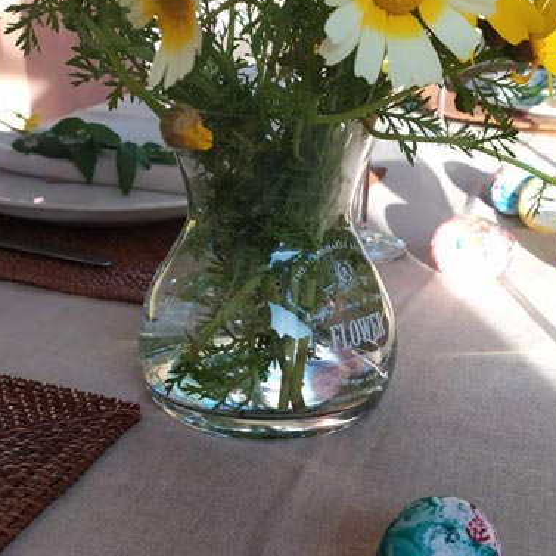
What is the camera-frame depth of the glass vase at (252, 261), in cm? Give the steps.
Edge pixels: (274, 129), (274, 438)
True size parallel to the image plane ≈ 17.0 cm
Size in pixels = 438 − 129 = 309 px
Focal length ≈ 1010 px
Distance = focal length × true size ÷ size in pixels = 1010 × 17.0 ÷ 309 = 55.6 cm
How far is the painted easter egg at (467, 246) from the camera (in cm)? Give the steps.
Edge pixels: (429, 246), (514, 245)
True size parallel to the image plane ≈ 6.9 cm
Size in pixels = √((514 − 429)² + (246 − 245)²) = 85 px
Distance = focal length × true size ÷ size in pixels = 1010 × 6.9 ÷ 85 = 82.0 cm
